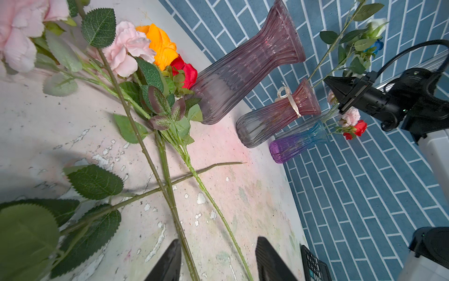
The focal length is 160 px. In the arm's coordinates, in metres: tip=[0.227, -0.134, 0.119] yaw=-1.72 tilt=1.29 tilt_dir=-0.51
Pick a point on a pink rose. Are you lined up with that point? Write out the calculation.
Pink rose: at (49, 9)
Going straight down, the gripper lands at: (123, 260)
Error right in the picture ≈ -0.137 m
Error up in the picture ≈ 0.144 m
Picture right, in the arm's axes = (cos(yaw), sin(yaw)) = (cos(-1.72), sin(-1.72)) = (-0.149, -0.989)
Picture up, in the arm's axes = (-sin(yaw), cos(yaw)) = (0.989, -0.149)
Move = error right · picture right + error up · picture up = -0.137 · (-0.149, -0.989) + 0.144 · (0.989, -0.149) = (0.163, 0.114) m
Target = tip + move = (0.227, -0.134) + (0.163, 0.114) = (0.390, -0.020) m
Length of the move = √(0.163² + 0.114²) = 0.199 m
Lined up (within 0.02 m)? 0.199 ≥ 0.02, so no
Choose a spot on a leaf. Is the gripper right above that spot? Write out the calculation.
Leaf: at (99, 21)
Going straight down, the gripper lands at: (123, 260)
Error right in the picture ≈ -0.117 m
Error up in the picture ≈ 0.190 m
Picture right, in the arm's axes = (cos(yaw), sin(yaw)) = (cos(-1.72), sin(-1.72)) = (-0.149, -0.989)
Picture up, in the arm's axes = (-sin(yaw), cos(yaw)) = (0.989, -0.149)
Move = error right · picture right + error up · picture up = -0.117 · (-0.149, -0.989) + 0.190 · (0.989, -0.149) = (0.205, 0.087) m
Target = tip + move = (0.227, -0.134) + (0.205, 0.087) = (0.432, -0.047) m
Length of the move = √(0.205² + 0.087²) = 0.223 m
Lined up (within 0.02 m)? 0.223 ≥ 0.02, so no
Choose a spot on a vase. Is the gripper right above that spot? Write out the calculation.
Vase: at (226, 81)
Going straight down, the gripper lands at: (123, 260)
Error right in the picture ≈ 0.053 m
Error up in the picture ≈ 0.262 m
Picture right, in the arm's axes = (cos(yaw), sin(yaw)) = (cos(-1.72), sin(-1.72)) = (-0.149, -0.989)
Picture up, in the arm's axes = (-sin(yaw), cos(yaw)) = (0.989, -0.149)
Move = error right · picture right + error up · picture up = 0.053 · (-0.149, -0.989) + 0.262 · (0.989, -0.149) = (0.251, -0.091) m
Target = tip + move = (0.227, -0.134) + (0.251, -0.091) = (0.478, -0.225) m
Length of the move = √(0.251² + (-0.091)²) = 0.267 m
Lined up (within 0.02 m)? 0.267 ≥ 0.02, so no
